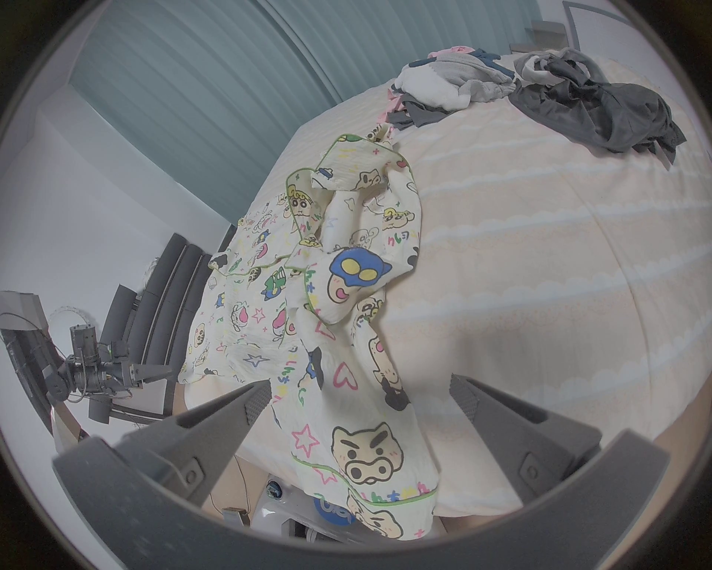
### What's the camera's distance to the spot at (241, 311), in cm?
28.2 cm

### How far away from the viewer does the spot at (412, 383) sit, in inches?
5.4 in

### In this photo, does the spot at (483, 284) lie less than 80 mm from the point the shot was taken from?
No

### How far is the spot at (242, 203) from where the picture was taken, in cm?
172.1 cm

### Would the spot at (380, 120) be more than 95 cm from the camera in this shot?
No

